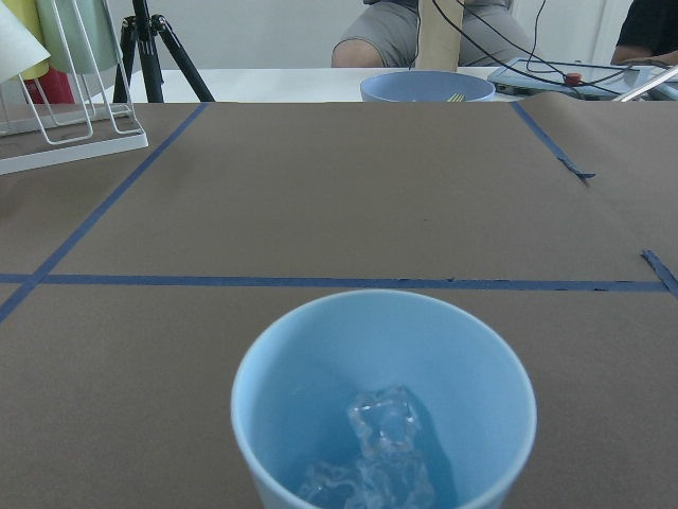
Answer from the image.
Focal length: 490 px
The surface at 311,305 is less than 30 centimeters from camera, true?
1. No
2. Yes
2. Yes
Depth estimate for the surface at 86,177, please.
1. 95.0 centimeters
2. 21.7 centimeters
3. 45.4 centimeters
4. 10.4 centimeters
3. 45.4 centimeters
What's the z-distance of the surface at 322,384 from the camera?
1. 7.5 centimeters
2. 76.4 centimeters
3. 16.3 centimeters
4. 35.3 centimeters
3. 16.3 centimeters
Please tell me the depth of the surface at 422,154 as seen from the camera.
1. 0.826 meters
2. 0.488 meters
2. 0.488 meters
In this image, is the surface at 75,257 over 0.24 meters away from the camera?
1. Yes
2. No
1. Yes
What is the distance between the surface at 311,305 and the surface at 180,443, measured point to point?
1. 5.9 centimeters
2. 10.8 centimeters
2. 10.8 centimeters
